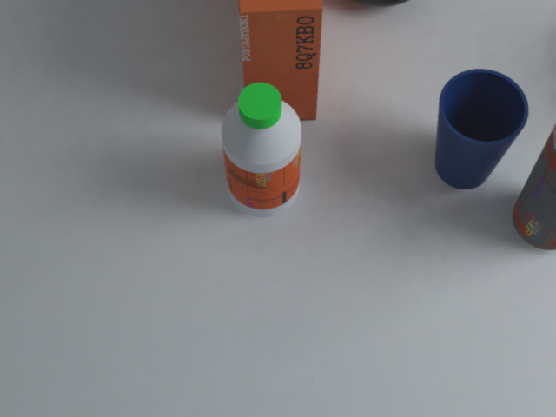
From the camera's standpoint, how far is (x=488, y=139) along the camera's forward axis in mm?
761

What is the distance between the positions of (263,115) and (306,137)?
14.3cm

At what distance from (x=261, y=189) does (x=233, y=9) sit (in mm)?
211

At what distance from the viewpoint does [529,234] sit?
728 millimetres

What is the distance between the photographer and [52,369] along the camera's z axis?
70.3 centimetres

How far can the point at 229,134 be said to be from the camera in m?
0.677

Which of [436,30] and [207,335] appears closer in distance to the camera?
[207,335]

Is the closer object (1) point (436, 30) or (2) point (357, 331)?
(2) point (357, 331)

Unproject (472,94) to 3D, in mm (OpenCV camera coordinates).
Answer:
(149, -87, 728)

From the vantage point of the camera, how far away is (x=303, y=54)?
70.6cm

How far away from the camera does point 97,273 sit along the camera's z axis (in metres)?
0.735

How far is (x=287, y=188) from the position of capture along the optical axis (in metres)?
0.725

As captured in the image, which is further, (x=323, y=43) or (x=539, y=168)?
(x=323, y=43)

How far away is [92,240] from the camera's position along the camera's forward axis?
74.7 cm

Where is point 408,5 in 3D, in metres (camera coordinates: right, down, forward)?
(0.116, -0.180, 0.844)

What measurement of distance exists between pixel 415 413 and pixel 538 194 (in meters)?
0.181

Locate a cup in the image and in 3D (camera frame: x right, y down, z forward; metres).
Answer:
(478, 118), at (0.158, -0.071, 0.752)

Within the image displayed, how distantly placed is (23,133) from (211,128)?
6.14 inches
